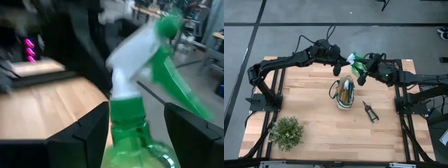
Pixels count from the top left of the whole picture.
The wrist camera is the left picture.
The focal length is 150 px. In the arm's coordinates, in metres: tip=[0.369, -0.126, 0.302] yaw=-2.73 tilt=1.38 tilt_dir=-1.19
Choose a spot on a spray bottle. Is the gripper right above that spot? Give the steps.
Spray bottle: at (136, 135)
Spot straight below the gripper: (133, 127)
Offset right in the image: about 0.003 m
Offset up in the image: about -0.003 m
Image right, in the arm's axes = (cos(yaw), sin(yaw)) = (cos(-2.73), sin(-2.73)) = (-0.916, -0.400)
Image up, in the arm's axes = (-sin(yaw), cos(yaw)) = (0.400, -0.916)
Move = offset right * image right + offset up * image up = 0.003 * (-0.916, -0.400) + (-0.003) * (0.400, -0.916) = (-0.004, 0.002) m
New position = tip + move = (0.369, -0.126) + (-0.004, 0.002) = (0.365, -0.124) m
Length of the move = sqrt((-0.004)^2 + 0.002^2) = 0.004 m
Lined up (within 0.02 m)? 0.004 < 0.02, so yes
